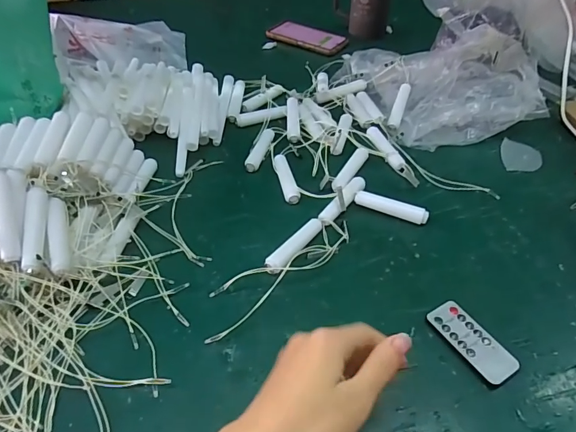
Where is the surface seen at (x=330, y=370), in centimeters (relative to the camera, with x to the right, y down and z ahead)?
(2.7, 9.6, 26.0)

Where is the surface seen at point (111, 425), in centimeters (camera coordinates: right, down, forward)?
(-14.5, 17.3, 34.3)

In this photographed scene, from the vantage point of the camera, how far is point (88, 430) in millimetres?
339

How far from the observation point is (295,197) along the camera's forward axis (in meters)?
0.531

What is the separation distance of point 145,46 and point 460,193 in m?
0.607

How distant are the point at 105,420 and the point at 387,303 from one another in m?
0.281

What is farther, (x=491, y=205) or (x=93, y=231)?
(x=491, y=205)

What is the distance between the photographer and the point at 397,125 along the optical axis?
2.164ft

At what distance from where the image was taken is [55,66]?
0.622 meters

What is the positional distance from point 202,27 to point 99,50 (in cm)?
31.2

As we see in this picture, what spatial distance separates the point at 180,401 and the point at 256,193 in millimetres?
273

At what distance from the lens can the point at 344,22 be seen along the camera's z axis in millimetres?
958

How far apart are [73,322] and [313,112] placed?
45.2 cm

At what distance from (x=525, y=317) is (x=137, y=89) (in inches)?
23.10

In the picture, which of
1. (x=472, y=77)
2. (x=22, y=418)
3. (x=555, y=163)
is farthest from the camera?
(x=472, y=77)

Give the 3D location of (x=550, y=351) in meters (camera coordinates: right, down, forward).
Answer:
(0.249, 0.129, 0.394)

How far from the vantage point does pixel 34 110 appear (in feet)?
1.963

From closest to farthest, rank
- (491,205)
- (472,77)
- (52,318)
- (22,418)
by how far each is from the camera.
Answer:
1. (22,418)
2. (52,318)
3. (491,205)
4. (472,77)

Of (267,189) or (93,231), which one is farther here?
(267,189)

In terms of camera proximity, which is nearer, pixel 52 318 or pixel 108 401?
pixel 108 401

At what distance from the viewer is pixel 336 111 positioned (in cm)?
66.6

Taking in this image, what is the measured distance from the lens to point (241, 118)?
0.664 m

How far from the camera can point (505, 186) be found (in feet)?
1.880
